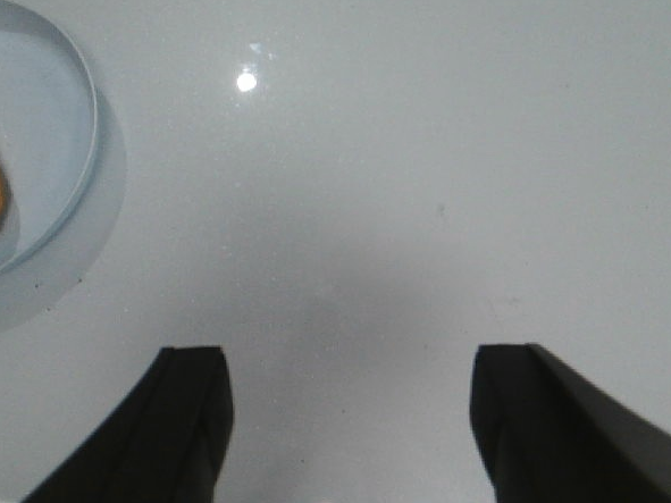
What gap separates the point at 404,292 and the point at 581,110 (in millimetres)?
147

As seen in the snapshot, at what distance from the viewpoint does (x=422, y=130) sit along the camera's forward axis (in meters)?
0.321

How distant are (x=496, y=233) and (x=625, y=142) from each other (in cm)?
9.0

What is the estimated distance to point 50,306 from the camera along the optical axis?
30.5 centimetres

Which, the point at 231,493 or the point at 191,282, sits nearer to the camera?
the point at 231,493

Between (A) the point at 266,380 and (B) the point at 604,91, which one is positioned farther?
(B) the point at 604,91

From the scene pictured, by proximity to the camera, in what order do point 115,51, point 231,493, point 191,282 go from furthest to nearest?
1. point 115,51
2. point 191,282
3. point 231,493

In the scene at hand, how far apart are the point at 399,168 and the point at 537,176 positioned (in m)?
0.077

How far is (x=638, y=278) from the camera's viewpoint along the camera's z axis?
29.7cm

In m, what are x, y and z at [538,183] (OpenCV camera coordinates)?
(0.113, -0.038, 0.311)

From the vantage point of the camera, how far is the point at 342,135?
1.057ft

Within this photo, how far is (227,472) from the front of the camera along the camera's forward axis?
11.14 inches

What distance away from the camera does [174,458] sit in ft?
0.265

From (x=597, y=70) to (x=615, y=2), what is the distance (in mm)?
48

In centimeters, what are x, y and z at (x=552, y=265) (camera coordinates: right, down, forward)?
(11.6, 0.7, 30.1)

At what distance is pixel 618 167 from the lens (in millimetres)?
311

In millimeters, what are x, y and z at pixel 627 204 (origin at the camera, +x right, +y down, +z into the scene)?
(159, -25, 307)

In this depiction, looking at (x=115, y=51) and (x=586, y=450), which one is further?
(x=115, y=51)

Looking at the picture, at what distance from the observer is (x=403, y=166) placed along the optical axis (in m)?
0.317

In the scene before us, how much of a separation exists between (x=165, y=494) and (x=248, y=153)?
26.4 cm

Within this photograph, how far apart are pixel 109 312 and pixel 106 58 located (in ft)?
0.508

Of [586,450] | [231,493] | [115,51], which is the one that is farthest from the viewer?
[115,51]

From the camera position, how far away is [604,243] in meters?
0.302
